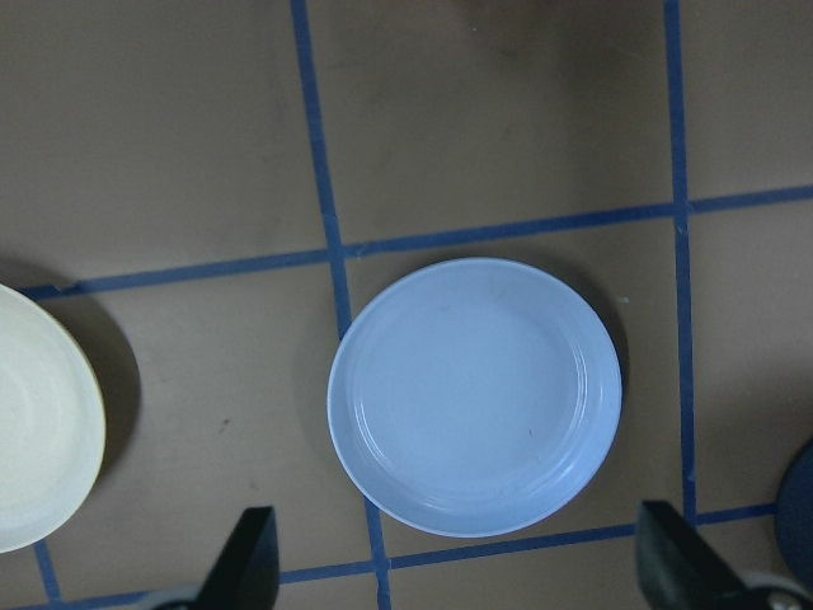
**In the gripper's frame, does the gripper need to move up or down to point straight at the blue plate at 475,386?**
down

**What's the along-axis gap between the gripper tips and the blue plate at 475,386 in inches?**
10.2

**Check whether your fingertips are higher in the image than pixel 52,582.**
yes

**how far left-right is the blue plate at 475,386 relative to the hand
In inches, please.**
right by 1.4

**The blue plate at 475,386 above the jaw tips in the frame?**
yes

